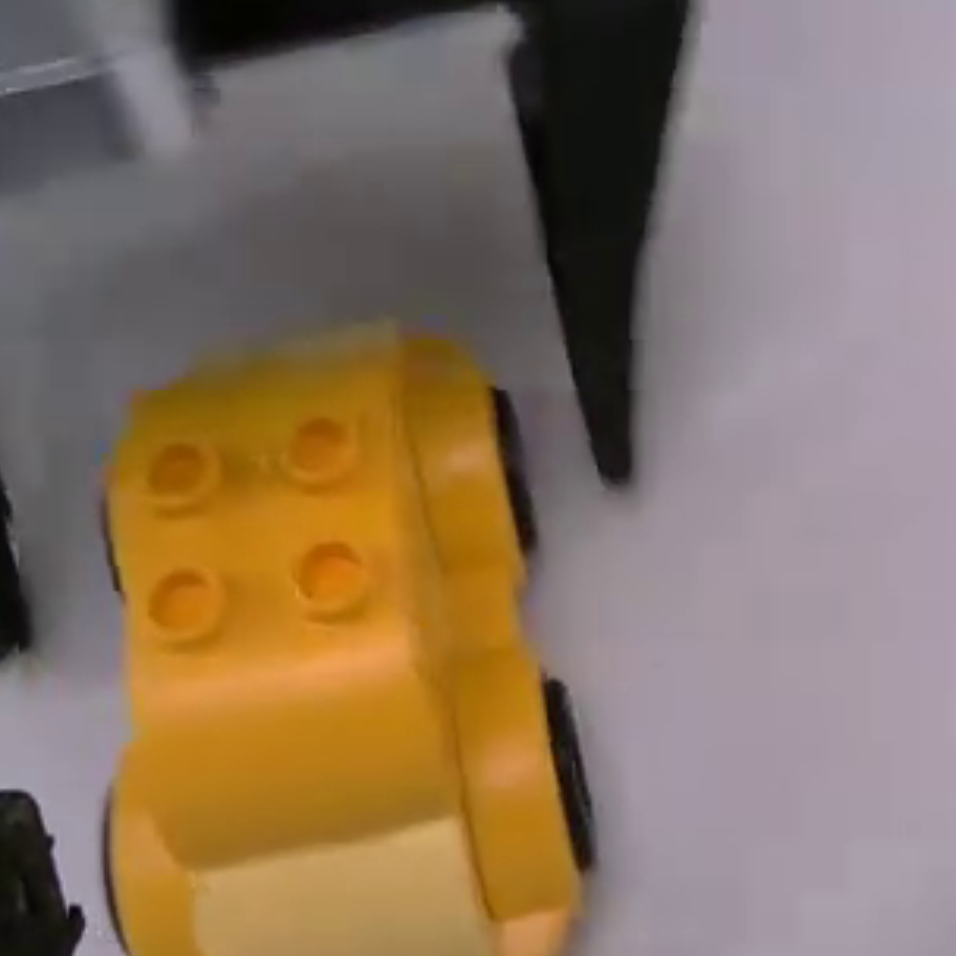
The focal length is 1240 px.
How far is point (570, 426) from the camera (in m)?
0.21
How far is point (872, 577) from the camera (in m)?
0.20
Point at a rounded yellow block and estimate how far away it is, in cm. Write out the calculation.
Pixel: (344, 822)
Opposite edges: (132, 720), (519, 635)
Apparent size = √((519 − 132)² + (720 − 635)²) = 396 px
Physical size ≈ 5.0 cm
Distance = focal length × physical size ÷ apparent size = 1240 × 5.0 ÷ 396 = 15.7 cm
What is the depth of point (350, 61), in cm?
25.4
